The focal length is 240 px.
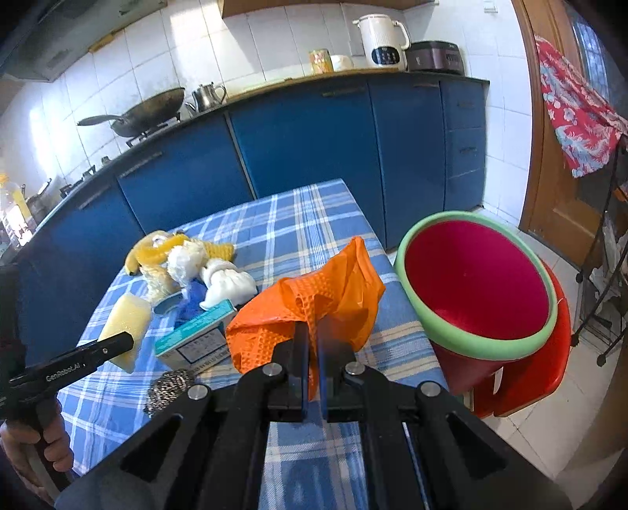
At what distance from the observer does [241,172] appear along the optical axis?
0.669 m

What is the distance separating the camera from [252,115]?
0.587m

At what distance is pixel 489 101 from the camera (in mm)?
793

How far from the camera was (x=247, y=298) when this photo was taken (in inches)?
10.35

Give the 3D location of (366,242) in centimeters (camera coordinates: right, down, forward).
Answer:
(7.1, -2.3, 31.0)

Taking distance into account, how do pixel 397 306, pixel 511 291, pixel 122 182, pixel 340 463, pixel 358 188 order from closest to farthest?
1. pixel 340 463
2. pixel 397 306
3. pixel 511 291
4. pixel 122 182
5. pixel 358 188

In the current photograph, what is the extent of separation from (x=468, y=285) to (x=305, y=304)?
1.346ft

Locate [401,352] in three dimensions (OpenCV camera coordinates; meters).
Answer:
(0.075, 0.078, 0.182)

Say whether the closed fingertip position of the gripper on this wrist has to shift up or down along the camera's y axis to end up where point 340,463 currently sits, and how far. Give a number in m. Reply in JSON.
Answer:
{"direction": "down", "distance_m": 0.106}

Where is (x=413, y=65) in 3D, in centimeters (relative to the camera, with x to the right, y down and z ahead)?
(53.9, -103.1, 88.5)

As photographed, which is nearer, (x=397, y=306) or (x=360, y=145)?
(x=397, y=306)

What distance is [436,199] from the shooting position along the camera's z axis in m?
1.026

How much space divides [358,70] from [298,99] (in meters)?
0.238

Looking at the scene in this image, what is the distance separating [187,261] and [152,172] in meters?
0.503

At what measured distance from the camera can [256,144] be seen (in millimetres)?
638

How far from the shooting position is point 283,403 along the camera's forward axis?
6.3 cm

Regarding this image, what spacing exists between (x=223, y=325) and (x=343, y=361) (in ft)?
0.490

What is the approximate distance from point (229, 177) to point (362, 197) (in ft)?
1.586

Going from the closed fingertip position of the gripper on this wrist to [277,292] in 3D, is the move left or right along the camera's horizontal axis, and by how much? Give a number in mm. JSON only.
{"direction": "left", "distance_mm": 20}

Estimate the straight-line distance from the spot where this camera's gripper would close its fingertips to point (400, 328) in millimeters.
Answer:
109

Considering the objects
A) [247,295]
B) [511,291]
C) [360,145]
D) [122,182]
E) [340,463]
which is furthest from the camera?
[360,145]

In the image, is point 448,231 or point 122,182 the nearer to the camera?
point 448,231

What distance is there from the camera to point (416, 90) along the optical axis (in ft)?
2.278

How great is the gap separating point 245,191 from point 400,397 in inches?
28.70

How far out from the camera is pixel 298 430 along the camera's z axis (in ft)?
0.490

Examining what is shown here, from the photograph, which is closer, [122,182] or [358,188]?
[122,182]

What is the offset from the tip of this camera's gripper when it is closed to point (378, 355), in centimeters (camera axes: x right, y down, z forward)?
(5.5, 4.5, 5.8)
